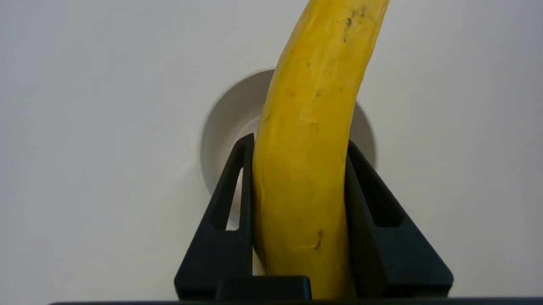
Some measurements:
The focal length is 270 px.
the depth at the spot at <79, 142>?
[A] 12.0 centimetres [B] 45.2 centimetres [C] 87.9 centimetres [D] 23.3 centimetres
D
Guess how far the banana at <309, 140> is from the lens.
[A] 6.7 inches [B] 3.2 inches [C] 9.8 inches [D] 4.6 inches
B
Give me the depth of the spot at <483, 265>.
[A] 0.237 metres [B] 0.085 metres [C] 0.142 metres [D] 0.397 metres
A
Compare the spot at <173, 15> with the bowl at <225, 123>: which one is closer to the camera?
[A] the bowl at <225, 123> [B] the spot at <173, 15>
A
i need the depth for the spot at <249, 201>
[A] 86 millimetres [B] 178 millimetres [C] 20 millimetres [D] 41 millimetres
A
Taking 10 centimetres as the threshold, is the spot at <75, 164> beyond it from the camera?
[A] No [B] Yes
B
